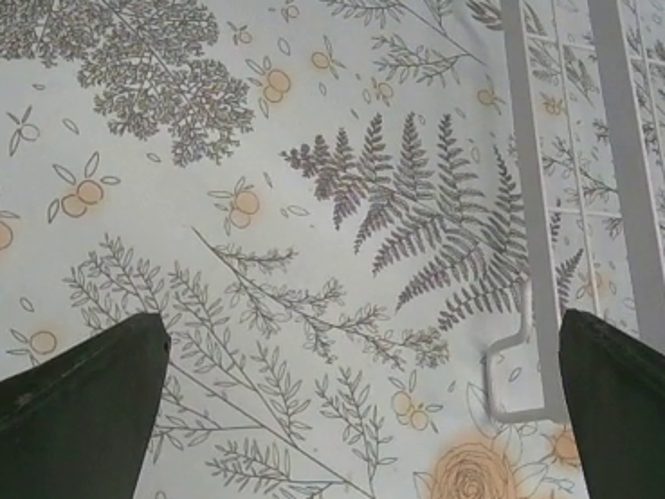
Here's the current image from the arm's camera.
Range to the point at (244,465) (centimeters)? Maybe 26.6 cm.
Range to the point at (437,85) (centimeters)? Maybe 34.4 cm.
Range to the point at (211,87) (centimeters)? Maybe 30.1 cm.
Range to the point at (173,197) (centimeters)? Maybe 28.3 cm.
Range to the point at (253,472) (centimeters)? Maybe 26.7 cm.
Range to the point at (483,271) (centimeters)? Maybe 32.5 cm.
